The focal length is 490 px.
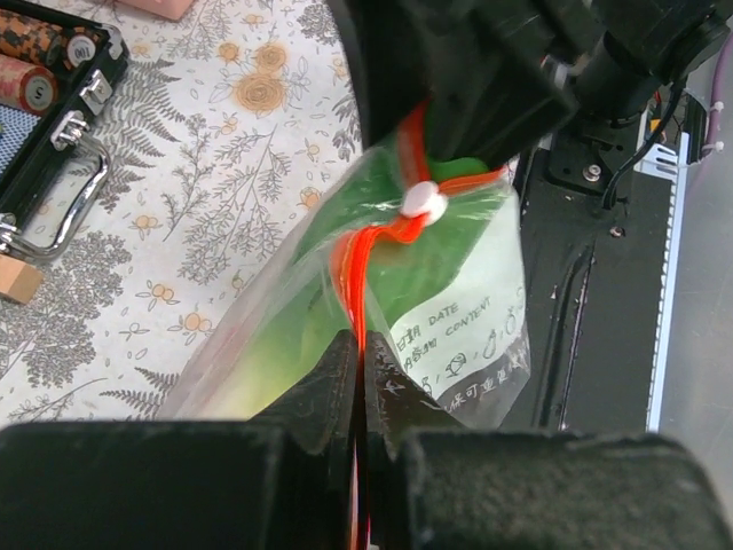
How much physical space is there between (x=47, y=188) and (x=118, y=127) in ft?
0.248

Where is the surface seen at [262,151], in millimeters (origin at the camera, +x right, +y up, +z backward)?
(-87, 103, -414)

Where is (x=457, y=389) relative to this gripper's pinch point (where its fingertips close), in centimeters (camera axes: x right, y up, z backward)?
(4.0, -2.7, -5.6)

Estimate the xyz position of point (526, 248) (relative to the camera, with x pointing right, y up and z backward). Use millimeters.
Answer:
(127, 21, -391)

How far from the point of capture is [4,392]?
334 mm

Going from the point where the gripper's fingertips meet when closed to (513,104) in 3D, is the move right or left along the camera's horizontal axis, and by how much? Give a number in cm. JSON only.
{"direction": "right", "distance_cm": 5.7}

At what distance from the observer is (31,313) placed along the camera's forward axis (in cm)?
35.5

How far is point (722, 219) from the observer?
408 mm

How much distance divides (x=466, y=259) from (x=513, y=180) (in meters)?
0.252

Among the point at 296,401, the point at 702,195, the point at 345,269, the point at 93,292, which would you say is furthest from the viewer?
the point at 702,195

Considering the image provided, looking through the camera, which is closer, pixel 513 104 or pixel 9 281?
pixel 513 104

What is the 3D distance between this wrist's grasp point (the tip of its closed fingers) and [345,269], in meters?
0.023

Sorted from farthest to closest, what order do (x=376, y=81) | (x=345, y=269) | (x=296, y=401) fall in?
1. (x=376, y=81)
2. (x=345, y=269)
3. (x=296, y=401)

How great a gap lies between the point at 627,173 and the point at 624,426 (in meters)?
0.209

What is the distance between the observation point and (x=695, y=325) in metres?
0.373

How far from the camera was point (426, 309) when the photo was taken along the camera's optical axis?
17.6 cm

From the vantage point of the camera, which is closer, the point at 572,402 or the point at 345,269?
the point at 345,269

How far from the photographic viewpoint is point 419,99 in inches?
8.42

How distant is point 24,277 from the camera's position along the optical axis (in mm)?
346

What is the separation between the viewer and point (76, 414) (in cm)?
33.1

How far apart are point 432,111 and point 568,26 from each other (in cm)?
5.2

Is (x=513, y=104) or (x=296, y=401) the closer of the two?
(x=296, y=401)

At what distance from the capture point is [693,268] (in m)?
0.391

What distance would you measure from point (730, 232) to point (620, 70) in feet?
0.538

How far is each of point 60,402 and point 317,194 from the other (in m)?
0.239

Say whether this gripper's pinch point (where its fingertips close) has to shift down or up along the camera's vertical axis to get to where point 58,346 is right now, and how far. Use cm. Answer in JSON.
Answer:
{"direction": "down", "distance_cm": 3.1}

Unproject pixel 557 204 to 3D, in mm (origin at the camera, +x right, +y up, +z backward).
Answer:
(157, 58, -406)
